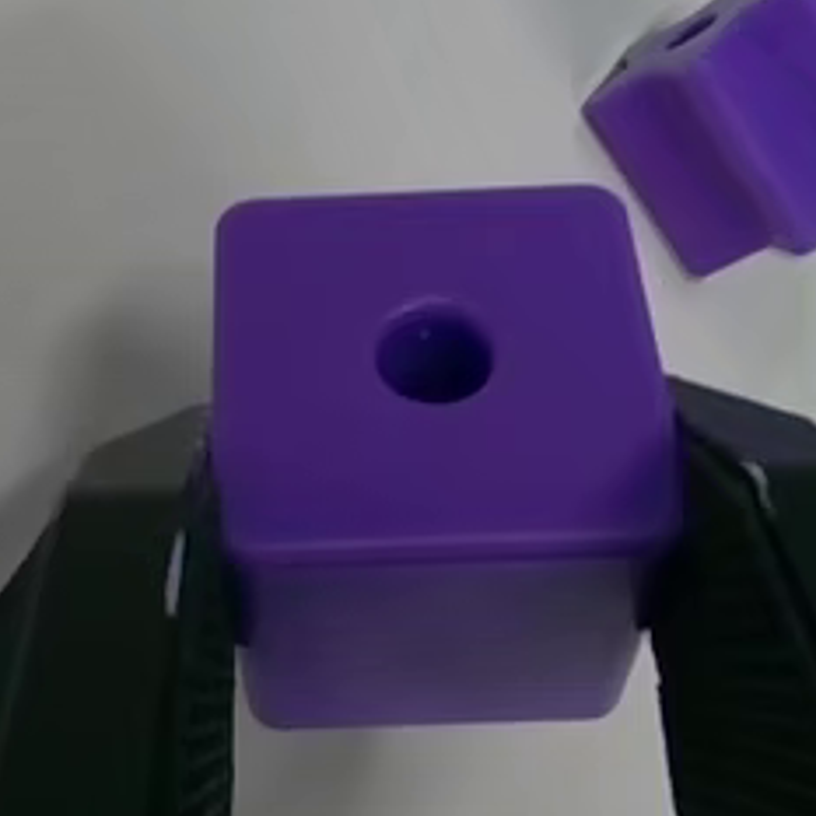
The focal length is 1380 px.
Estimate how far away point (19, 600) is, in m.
0.072
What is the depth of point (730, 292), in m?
0.193
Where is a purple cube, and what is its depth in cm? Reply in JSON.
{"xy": [432, 450], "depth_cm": 8.6}
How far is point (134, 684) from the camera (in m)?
0.066
